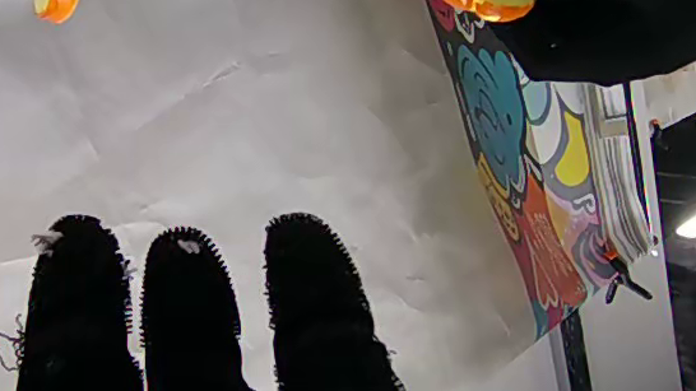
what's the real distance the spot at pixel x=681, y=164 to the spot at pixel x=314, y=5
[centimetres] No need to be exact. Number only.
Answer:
437
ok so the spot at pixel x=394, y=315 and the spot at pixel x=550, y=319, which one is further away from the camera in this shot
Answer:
spot at pixel x=550, y=319
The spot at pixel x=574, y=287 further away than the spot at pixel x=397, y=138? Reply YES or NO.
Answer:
YES
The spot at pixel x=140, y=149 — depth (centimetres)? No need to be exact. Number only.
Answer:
89
